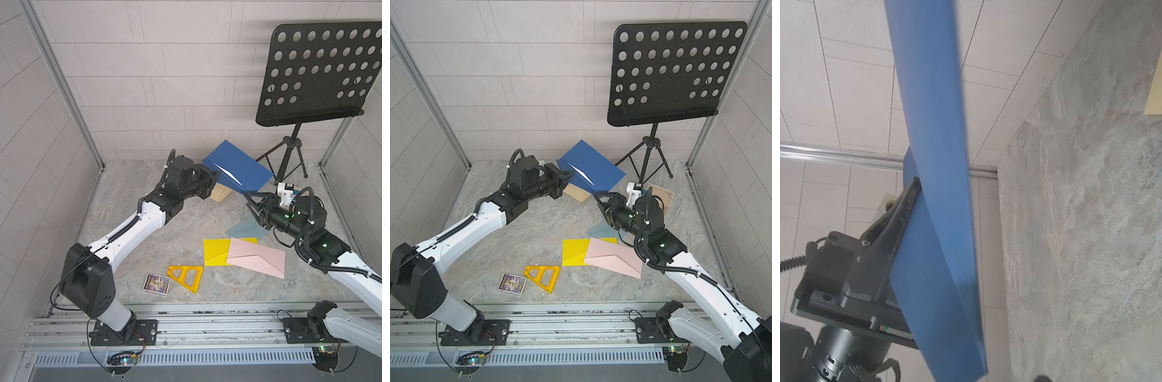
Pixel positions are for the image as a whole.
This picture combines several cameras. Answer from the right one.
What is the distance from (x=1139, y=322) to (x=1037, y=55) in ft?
1.548

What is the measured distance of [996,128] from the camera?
806mm

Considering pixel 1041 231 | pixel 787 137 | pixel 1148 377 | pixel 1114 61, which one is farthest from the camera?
pixel 787 137

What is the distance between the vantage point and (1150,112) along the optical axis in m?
0.414

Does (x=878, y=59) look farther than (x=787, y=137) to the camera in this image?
No

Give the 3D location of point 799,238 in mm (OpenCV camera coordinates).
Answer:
(-454, 117, 752)

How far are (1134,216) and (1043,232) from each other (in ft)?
0.777

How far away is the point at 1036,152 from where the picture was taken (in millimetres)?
705

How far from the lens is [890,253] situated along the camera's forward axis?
205 millimetres

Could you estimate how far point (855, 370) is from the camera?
0.217 metres

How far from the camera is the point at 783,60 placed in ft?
1.914

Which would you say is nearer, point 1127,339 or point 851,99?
point 1127,339

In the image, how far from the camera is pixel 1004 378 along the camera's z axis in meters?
0.743

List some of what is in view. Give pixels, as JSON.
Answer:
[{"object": "envelope", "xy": [937, 166]}]

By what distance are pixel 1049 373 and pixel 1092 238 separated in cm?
27.2

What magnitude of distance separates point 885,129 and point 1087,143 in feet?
1.638

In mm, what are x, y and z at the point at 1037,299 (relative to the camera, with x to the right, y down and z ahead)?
(141, 220, 635)

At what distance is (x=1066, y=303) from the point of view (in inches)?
21.14
